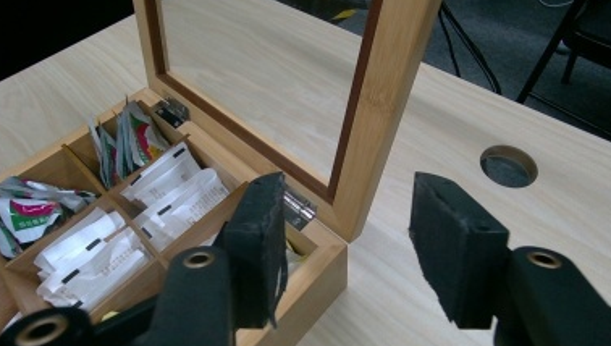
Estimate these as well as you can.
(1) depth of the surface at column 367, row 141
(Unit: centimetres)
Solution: The z-distance from the camera to the surface at column 367, row 141 is 16.6 centimetres.
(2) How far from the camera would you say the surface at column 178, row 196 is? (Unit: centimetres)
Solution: Looking through the camera, the surface at column 178, row 196 is about 24.7 centimetres away.
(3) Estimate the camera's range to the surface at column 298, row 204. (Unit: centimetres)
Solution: The distance between the lens and the surface at column 298, row 204 is 22.5 centimetres.
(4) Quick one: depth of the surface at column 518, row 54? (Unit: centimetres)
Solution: The distance between the lens and the surface at column 518, row 54 is 135.2 centimetres.
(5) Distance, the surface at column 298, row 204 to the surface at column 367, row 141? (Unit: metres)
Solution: The actual distance between the surface at column 298, row 204 and the surface at column 367, row 141 is close to 0.076 metres.
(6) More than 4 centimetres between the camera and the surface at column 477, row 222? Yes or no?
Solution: Yes.
